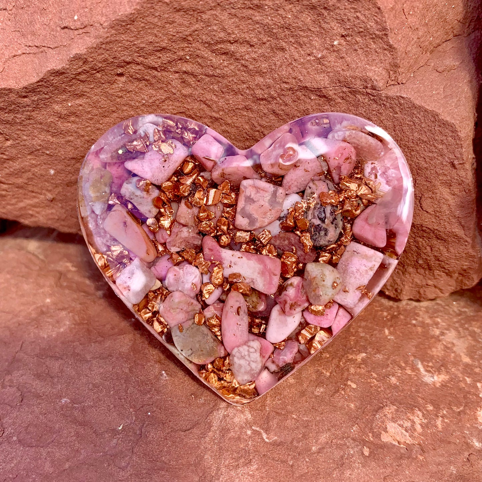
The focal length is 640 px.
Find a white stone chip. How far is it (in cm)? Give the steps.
Location: (135, 281)
Endpoints: (128, 301), (142, 262)
Size in the image = sqrt((142 - 128)^2 + (301 - 262)^2) = 41 px
Actual size: about 1.1 cm
Distance = focal length * actual size / size in the image = 640 * 1.1 / 41 = 17.2 cm
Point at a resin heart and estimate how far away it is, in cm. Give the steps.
Location: (245, 236)
Endpoints: (85, 238), (406, 233)
Size in the image = sqrt((406 - 85)^2 + (238 - 233)^2) = 321 px
Actual size: about 7.9 cm
Distance = focal length * actual size / size in the image = 640 * 7.9 / 321 = 15.8 cm
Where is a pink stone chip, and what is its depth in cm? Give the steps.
Location: (246, 266)
Endpoints: (202, 245), (278, 281)
Size in the image = sqrt((278 - 202)^2 + (281 - 245)^2) = 84 px
Actual size: about 2.1 cm
Distance = focal length * actual size / size in the image = 640 * 2.1 / 84 = 16.0 cm
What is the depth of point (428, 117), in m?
0.162
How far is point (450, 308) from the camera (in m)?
0.192
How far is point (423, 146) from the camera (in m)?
0.166
